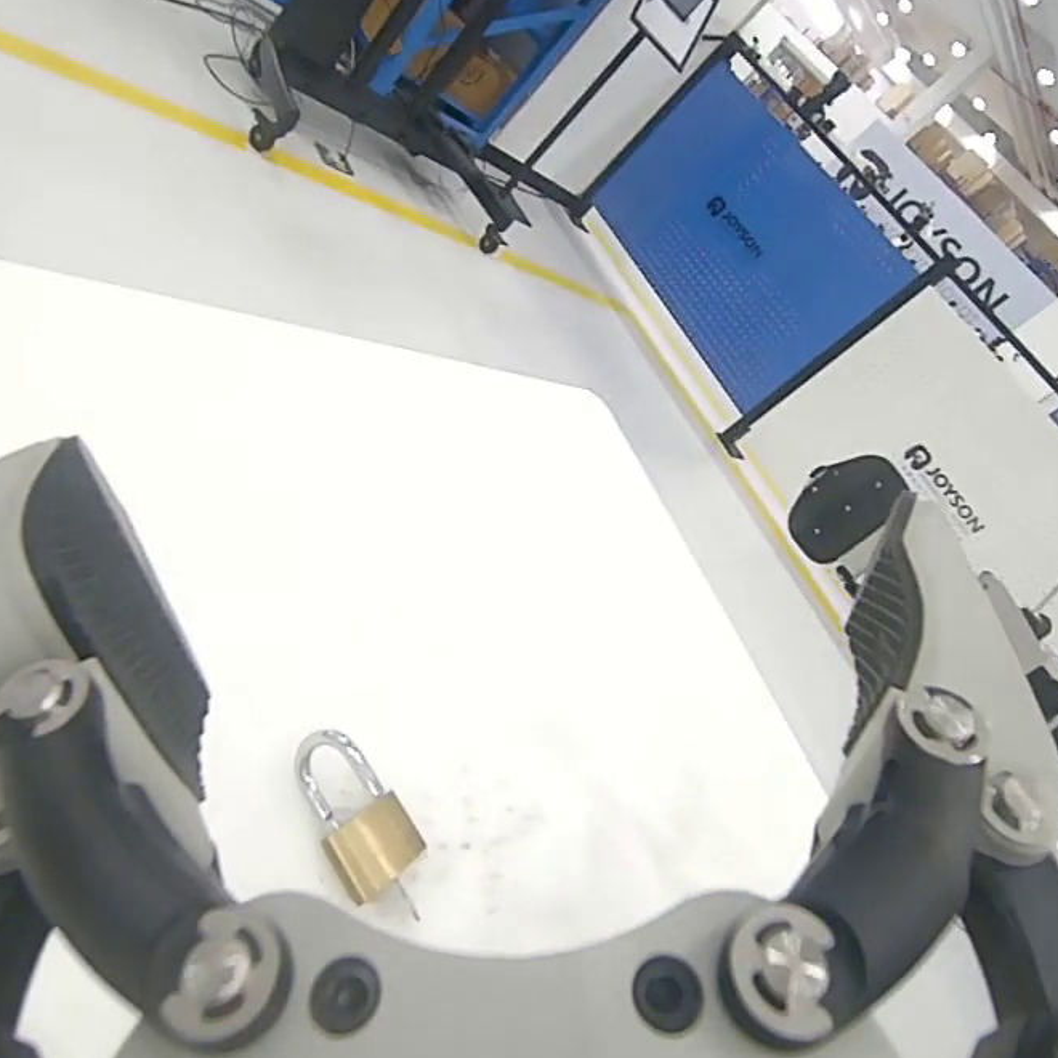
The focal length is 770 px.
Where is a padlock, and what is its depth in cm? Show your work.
Position in the image: (374, 850)
Edge pixels: (307, 738), (395, 883)
Size in pixels = √((395 - 307)² + (883 - 738)²) = 170 px
Real size ≈ 7.9 cm
Depth = focal length · real size / size in pixels = 770 · 7.9 / 170 = 35.8 cm
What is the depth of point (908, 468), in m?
2.97
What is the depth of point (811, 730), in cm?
238.2
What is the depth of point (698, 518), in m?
2.75
